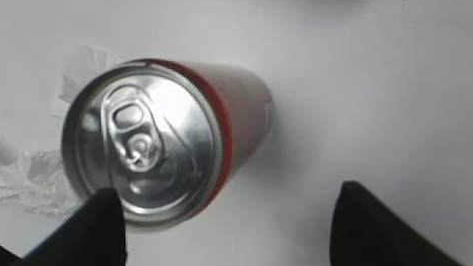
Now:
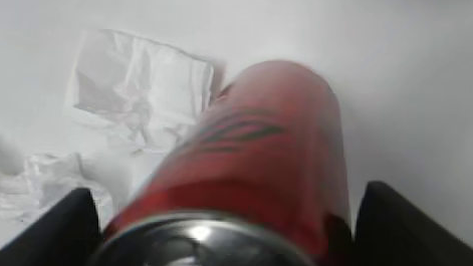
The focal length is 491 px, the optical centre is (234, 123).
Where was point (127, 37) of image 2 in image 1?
[102, 54]
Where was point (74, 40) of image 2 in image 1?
[64, 58]
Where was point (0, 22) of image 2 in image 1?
[9, 47]
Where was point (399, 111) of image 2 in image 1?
[304, 102]
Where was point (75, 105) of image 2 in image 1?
[60, 97]
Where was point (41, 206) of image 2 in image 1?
[29, 183]
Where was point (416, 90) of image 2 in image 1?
[315, 85]
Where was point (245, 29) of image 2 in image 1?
[190, 45]
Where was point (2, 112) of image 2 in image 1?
[5, 118]
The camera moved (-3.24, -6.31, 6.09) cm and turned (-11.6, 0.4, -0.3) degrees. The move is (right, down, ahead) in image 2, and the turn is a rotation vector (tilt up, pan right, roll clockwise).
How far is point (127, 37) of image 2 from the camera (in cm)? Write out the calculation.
Same point in image 1: (102, 54)
Lens distortion: small
Corrected for the turn = (102, 54) rotated by (11.6, -0.4, 0.3) degrees = (92, -53)
Disparity in y = -53 - 37 = -90 px
Pixels from centre = -53 - 123 = -176 px
Depth = (focal length · move down - pixels from centre · move ahead) / disparity = (491 · (-6.31) - (-176) · 6.09) / (-90) = (-3098.21 - (-1071.84)) / (-90) = -2026.37 / (-90) = 22.5 cm
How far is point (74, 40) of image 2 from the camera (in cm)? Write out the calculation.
Same point in image 1: (64, 58)
Lens distortion: small
Corrected for the turn = (64, 58) rotated by (11.6, -0.4, 0.3) degrees = (52, -49)
Disparity in y = -49 - 40 = -89 px
Pixels from centre = -49 - 123 = -172 px
Depth = (focal length · move down - pixels from centre · move ahead) / disparity = (491 · (-6.31) - (-172) · 6.09) / (-89) = (-3098.21 - (-1047.48)) / (-89) = -2050.73 / (-89) = 23.0 cm
